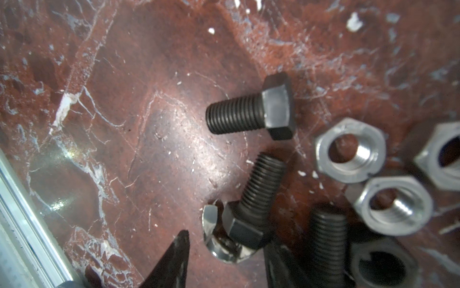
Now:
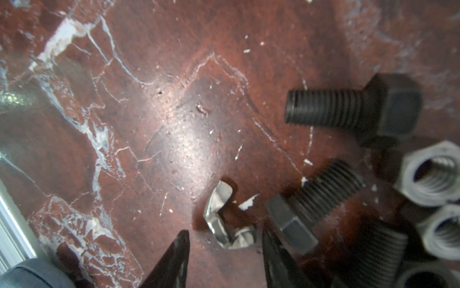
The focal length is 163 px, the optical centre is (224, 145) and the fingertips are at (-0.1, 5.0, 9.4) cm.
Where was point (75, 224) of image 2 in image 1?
[93, 248]
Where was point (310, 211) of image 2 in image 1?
[255, 207]
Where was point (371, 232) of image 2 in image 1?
[313, 218]
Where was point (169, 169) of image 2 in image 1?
[147, 190]
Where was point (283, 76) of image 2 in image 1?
[210, 94]
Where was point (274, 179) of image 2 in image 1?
[226, 182]
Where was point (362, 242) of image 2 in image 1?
[312, 230]
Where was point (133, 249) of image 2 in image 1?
[136, 265]
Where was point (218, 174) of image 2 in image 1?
[182, 187]
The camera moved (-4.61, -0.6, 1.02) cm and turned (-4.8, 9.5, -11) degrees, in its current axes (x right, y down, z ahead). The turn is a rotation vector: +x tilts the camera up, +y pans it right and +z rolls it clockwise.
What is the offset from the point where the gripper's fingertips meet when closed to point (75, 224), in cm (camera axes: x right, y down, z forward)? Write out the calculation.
Match in image 1: (93, 248)
Lens distortion: small
Corrected for the turn = (93, 248) rotated by (4.8, -9.5, 11) degrees = (30, 213)
Disparity in x = 30 - 75 = -45 px
Pixels from centre = 30 - 224 = -194 px
Depth = (focal length × move right - pixels from centre × move ahead) / disparity = (163 × (-4.61) - (-194) × 1.02) / (-45) = (-751.43 - (-197.88)) / (-45) = -553.55 / (-45) = 12.3 cm
Right of the camera ≈ -11.3 cm
Down from the camera ≈ 5.6 cm
From the fingertips = (right, down, depth) - fingertips = (-11.3, 5.6, 12.3) - (-0.1, 5.0, 9.4) = (-11.2, 0.6, 2.9) cm
Between the fingers? no
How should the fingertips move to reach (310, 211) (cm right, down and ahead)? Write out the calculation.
Match in image 1: (255, 207)
Lens distortion: small
Corrected for the turn = (255, 207) rotated by (4.8, -9.5, 11) degrees = (217, 193)
Disparity in x = 217 - 310 = -93 px
Pixels from centre = 217 - 224 = -7 px
Depth = (focal length × move right - pixels from centre × move ahead) / disparity = (163 × (-4.61) - (-7) × 1.02) / (-93) = (-751.43 - (-7.14)) / (-93) = -744.29 / (-93) = 8.0 cm
Right of the camera ≈ 4.2 cm
Down from the camera ≈ 3.0 cm
From the fingertips = (right, down, depth) - fingertips = (4.2, 3.0, 8.0) - (-0.1, 5.0, 9.4) = (4.3, -2.0, -1.4) cm
Between the fingers? no
